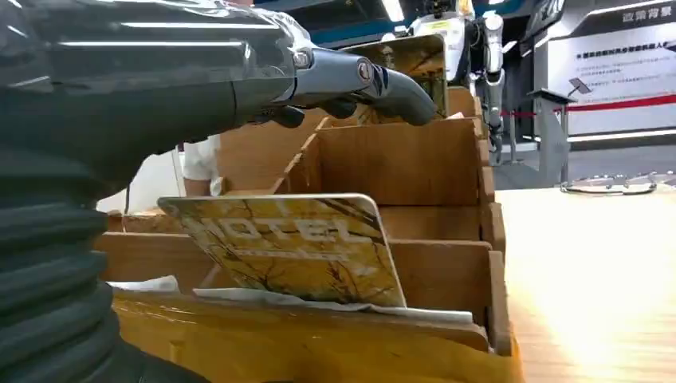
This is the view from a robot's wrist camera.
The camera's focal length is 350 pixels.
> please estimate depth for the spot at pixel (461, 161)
20.7 centimetres
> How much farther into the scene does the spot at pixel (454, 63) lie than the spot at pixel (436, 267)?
181.3 centimetres
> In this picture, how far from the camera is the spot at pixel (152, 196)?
64.9 centimetres
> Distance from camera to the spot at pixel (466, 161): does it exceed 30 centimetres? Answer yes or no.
No
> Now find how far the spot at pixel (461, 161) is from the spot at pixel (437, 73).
5.3 centimetres
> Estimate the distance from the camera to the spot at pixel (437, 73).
18.9 centimetres
